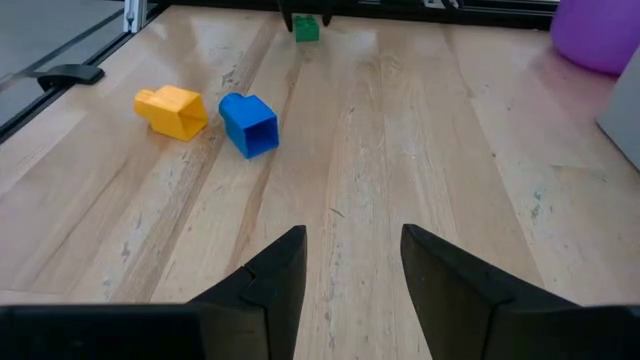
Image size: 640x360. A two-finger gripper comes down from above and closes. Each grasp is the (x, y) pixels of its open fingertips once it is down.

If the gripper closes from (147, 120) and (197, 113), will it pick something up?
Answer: No

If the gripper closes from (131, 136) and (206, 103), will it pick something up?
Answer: Yes

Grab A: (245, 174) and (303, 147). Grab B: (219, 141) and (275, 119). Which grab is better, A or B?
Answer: B

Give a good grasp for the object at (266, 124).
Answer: [[210, 145], [284, 119]]

